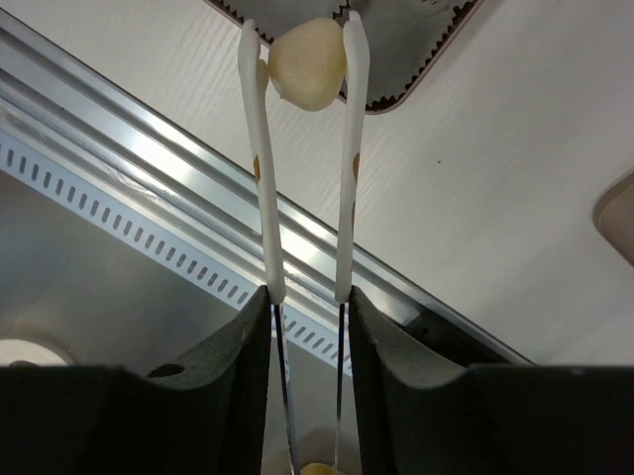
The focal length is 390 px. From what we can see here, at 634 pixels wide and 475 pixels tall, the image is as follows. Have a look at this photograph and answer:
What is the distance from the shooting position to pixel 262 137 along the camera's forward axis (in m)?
0.128

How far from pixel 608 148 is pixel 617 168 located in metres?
0.017

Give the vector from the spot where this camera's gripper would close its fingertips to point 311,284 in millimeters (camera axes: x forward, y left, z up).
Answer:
(196, 2, -20)

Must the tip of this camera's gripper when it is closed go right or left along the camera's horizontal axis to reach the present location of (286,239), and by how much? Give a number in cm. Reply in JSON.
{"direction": "left", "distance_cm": 2.2}

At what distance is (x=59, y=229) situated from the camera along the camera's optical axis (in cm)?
35.5

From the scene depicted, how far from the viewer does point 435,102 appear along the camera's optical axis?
25.4 centimetres

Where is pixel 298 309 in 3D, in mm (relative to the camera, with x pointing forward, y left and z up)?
(361, 16, -66)

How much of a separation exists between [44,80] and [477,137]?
1.042 feet

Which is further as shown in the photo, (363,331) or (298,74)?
(298,74)

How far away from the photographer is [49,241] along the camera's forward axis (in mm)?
365

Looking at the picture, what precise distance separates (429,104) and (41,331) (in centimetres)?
46.9

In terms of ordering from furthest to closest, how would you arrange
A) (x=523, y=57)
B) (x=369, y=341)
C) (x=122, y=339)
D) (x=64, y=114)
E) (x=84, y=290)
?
(x=122, y=339), (x=84, y=290), (x=64, y=114), (x=523, y=57), (x=369, y=341)

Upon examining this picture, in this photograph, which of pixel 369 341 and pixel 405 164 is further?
pixel 405 164

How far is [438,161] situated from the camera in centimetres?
27.4

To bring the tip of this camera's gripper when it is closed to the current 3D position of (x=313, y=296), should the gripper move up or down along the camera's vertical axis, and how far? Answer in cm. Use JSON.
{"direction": "down", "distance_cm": 3.1}

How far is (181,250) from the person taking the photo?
13.61 inches

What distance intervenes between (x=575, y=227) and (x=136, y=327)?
41.5 cm

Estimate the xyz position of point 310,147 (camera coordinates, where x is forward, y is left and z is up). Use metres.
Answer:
(0.283, 0.004, 0.066)

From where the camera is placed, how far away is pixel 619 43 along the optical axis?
223mm

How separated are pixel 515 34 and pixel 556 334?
0.822 ft

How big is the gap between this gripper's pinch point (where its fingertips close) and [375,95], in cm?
13.5

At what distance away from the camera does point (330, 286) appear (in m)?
0.344

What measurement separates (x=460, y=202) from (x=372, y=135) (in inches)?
3.26

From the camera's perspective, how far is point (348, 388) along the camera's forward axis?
0.099m

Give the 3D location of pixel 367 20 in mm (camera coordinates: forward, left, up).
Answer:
(218, -29, 124)

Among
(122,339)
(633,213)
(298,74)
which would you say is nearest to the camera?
(298,74)

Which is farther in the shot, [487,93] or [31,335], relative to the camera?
[31,335]
